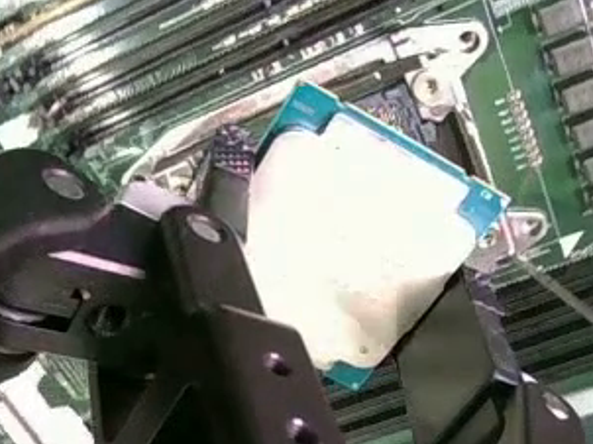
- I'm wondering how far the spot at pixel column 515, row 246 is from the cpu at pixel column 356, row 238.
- Approximately 9.2 cm.
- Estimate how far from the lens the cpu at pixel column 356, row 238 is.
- Approximately 14.4 cm.
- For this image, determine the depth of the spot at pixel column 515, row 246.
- Approximately 22.1 cm.
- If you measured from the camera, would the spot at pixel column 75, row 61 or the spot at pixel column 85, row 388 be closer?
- The spot at pixel column 75, row 61.
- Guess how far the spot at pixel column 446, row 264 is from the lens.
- Approximately 14.7 cm.
